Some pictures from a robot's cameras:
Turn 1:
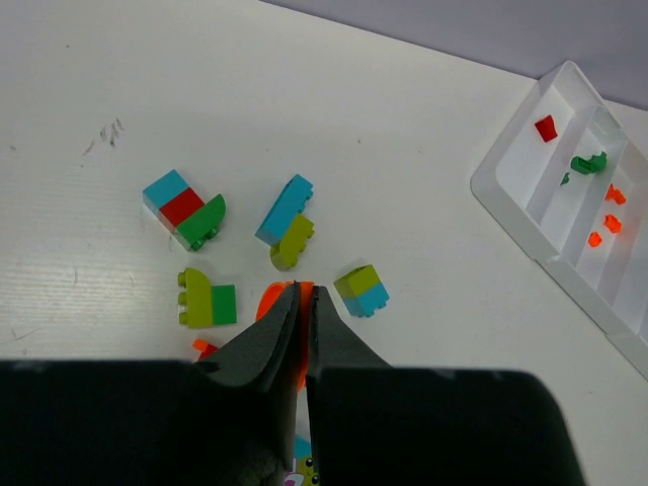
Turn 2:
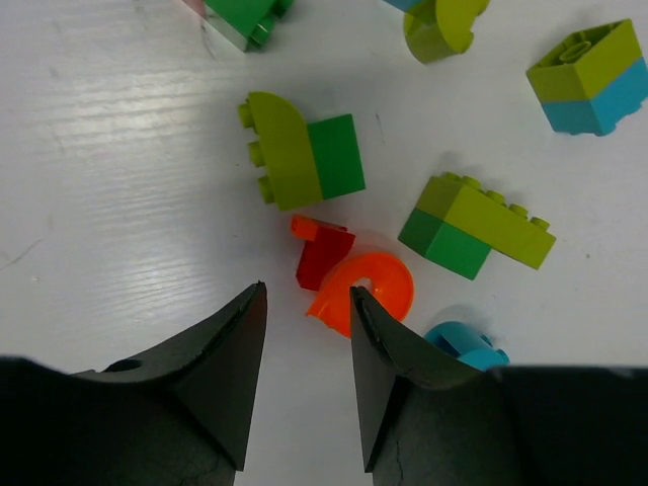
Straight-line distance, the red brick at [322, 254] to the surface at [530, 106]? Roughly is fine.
14 cm
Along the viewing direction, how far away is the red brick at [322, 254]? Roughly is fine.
19 cm
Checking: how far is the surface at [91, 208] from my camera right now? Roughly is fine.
18 cm
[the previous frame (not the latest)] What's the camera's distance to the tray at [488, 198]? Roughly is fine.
48 cm
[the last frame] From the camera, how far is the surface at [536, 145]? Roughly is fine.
22 cm
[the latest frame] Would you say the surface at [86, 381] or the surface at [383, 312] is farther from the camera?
the surface at [383, 312]
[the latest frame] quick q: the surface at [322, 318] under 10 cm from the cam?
no
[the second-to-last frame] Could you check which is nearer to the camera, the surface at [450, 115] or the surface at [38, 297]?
the surface at [38, 297]
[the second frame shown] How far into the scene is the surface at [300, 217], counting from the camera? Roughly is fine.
19 cm
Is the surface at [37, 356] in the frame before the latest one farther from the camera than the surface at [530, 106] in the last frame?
yes
